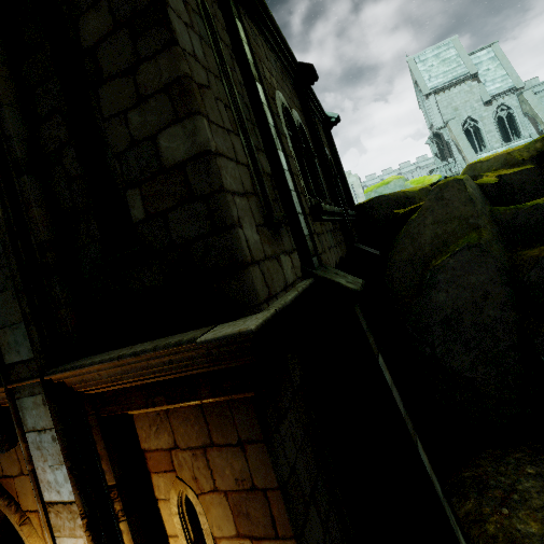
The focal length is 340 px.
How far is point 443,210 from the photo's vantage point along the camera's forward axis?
9261 mm

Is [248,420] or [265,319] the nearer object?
[265,319]

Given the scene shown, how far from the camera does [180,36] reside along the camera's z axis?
8.67 ft

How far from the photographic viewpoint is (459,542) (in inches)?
161

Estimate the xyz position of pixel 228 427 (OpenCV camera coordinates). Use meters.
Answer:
(-0.37, 1.27, 2.94)

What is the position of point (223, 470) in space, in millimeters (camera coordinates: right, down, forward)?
(-425, 1660, 3015)

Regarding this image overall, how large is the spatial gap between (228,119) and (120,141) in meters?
1.05

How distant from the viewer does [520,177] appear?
412 inches

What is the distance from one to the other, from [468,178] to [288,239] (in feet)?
25.5

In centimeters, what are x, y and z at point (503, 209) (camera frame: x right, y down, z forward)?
(579, -162, 904)

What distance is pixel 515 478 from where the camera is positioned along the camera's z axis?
6956 millimetres

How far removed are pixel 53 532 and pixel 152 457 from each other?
1094 millimetres

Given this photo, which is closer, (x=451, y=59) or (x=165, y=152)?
(x=165, y=152)

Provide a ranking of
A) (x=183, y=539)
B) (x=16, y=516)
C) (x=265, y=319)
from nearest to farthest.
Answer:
(x=265, y=319) → (x=183, y=539) → (x=16, y=516)

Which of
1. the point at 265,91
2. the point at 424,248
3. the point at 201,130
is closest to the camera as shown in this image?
the point at 201,130

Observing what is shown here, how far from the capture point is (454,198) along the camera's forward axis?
920 cm

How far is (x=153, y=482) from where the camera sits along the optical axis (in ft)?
10.8

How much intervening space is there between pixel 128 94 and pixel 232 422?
286 centimetres

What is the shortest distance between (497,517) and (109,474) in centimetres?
651

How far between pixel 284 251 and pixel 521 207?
8.05 metres

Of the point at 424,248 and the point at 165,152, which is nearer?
the point at 165,152

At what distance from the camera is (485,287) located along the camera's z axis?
8261mm

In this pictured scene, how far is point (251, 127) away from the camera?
385cm
